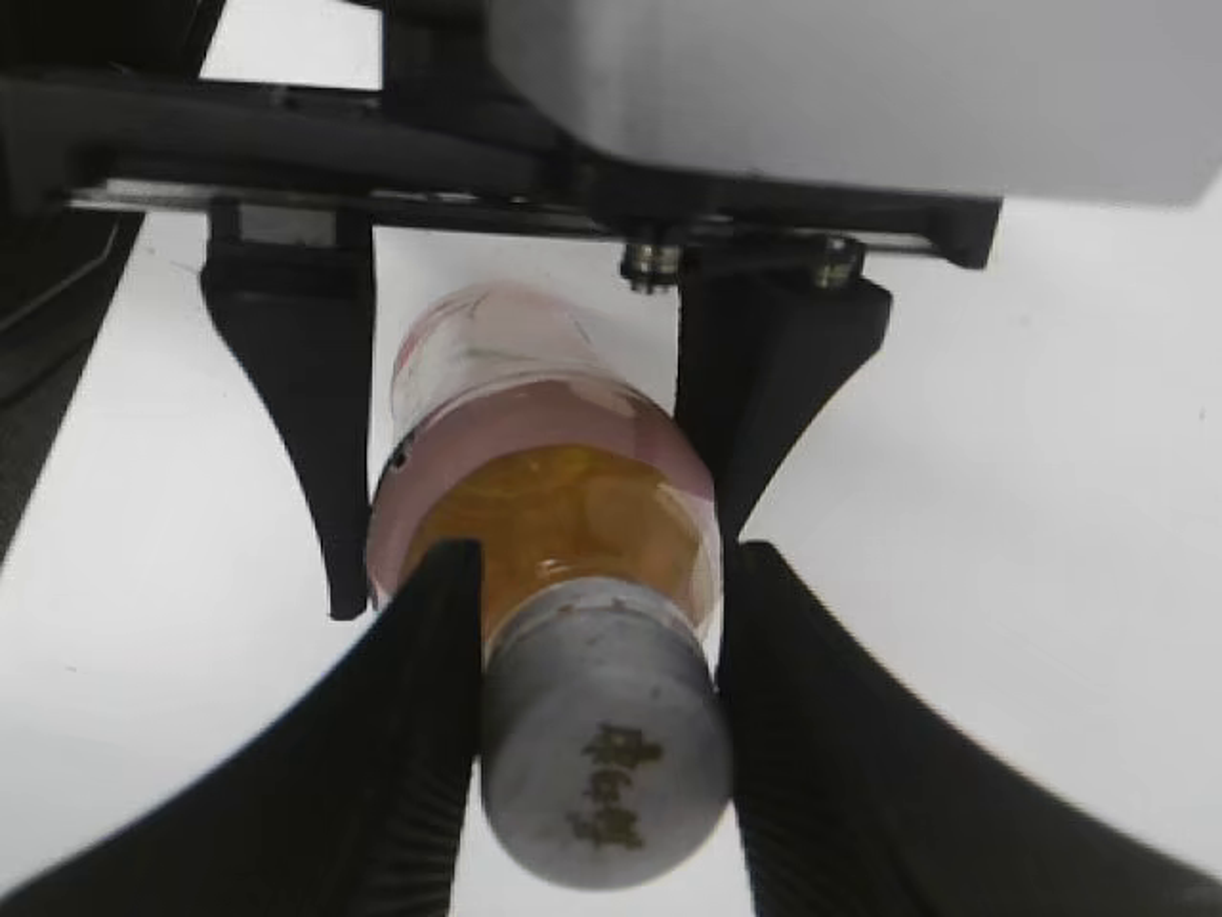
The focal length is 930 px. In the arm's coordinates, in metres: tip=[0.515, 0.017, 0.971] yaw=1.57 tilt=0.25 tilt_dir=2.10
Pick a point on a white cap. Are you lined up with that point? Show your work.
White cap: pixel (608, 774)
Spot straight below the gripper: (606, 621)
Offset right in the picture ≈ -0.006 m
Offset up in the picture ≈ -0.003 m
Picture right, in the arm's axes = (cos(yaw), sin(yaw)) = (cos(1.57), sin(1.57)) = (0.001, 1.000)
Picture up, in the arm's axes = (-sin(yaw), cos(yaw)) = (-1.000, 0.001)
Move = offset right × picture right + offset up × picture up = -0.006 × (0.001, 1.000) + (-0.003) × (-1.000, 0.001) = (0.003, -0.006) m
Goal = tip + move = (0.515, 0.017) + (0.003, -0.006) = (0.518, 0.011) m
Distance to move = √(0.003² + (-0.006)²) = 0.007 m
Lined up (within 0.02 m)? 0.007 < 0.02, so yes
